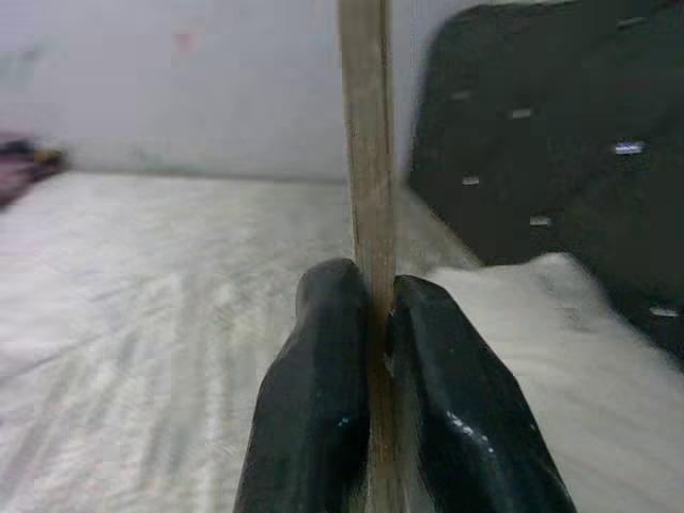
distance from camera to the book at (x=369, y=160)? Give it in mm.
Looks like 88 mm.
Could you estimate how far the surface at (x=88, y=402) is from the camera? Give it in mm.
It's about 561 mm away.
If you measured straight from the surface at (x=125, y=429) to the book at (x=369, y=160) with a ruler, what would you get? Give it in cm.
Just about 57.3 cm.
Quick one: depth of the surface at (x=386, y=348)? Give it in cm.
It's 9.6 cm away.
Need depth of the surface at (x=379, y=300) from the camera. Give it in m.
Looks like 0.095 m.
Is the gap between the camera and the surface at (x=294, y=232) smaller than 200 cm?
yes
